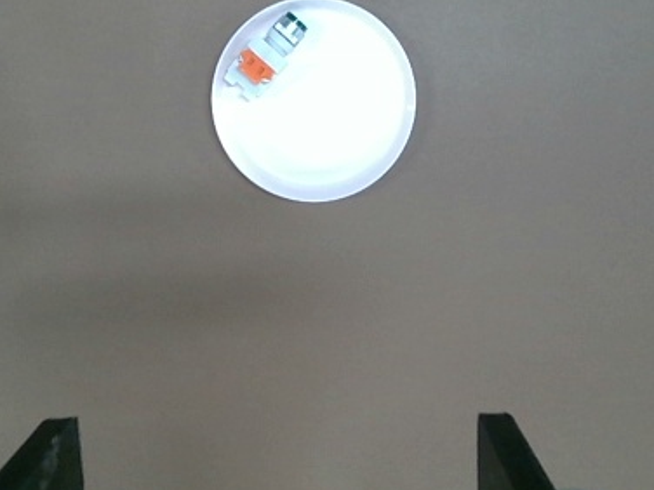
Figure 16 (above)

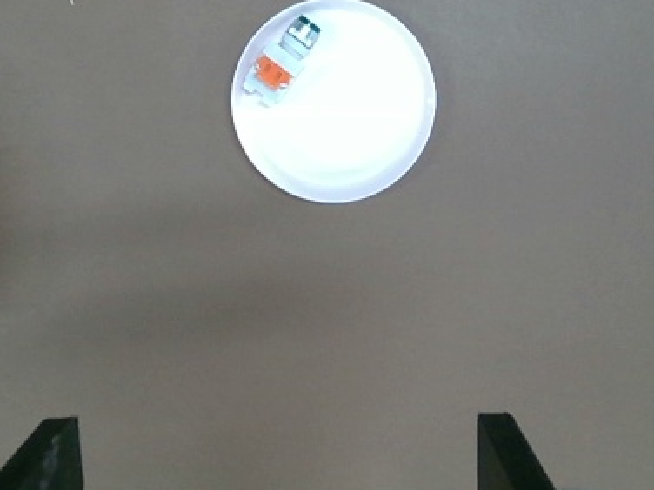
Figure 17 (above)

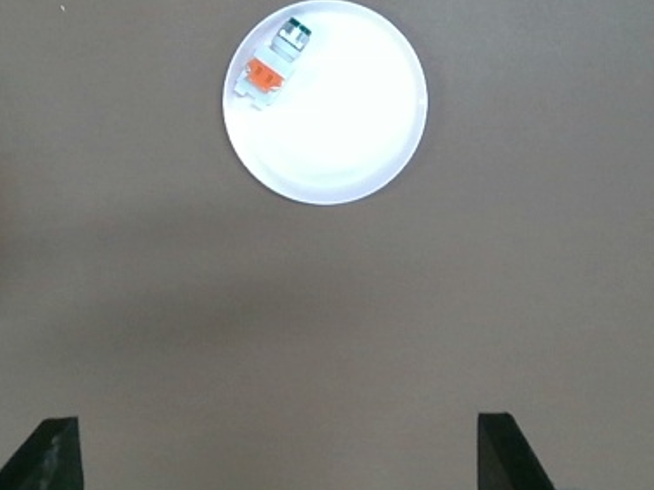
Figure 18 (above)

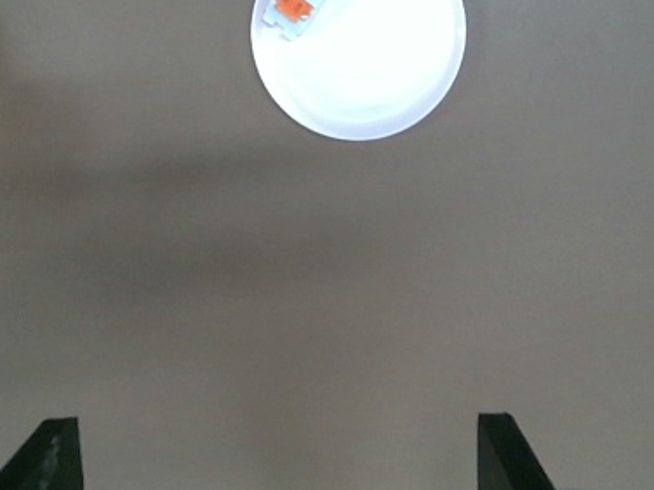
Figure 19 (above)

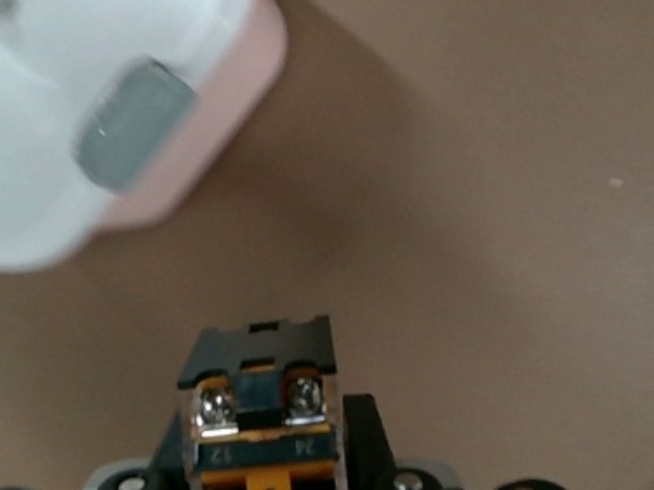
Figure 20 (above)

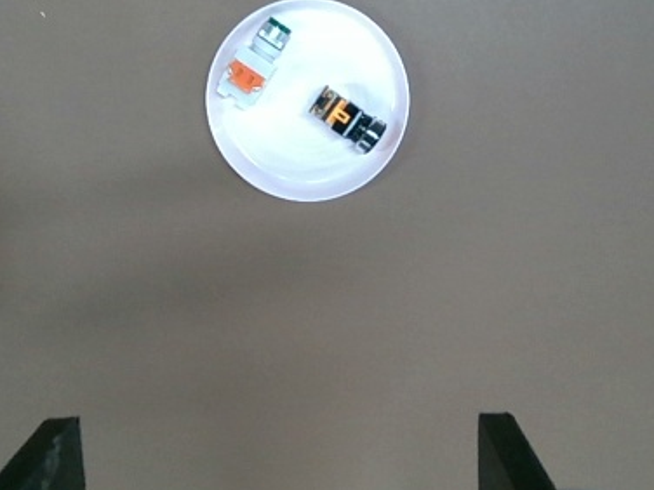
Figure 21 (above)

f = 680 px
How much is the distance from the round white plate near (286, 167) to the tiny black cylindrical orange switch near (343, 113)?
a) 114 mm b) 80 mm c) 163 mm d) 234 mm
b
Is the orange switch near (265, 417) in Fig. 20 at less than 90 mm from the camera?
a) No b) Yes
a
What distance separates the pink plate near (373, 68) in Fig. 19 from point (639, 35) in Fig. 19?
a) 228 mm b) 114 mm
a
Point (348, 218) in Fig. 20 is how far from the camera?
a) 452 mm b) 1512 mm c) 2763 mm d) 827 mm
a
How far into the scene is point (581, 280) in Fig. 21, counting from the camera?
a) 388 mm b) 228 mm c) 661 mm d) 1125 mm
c
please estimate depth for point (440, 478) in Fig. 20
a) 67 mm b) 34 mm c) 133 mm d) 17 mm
c
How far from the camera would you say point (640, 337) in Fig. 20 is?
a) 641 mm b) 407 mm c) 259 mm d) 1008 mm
b
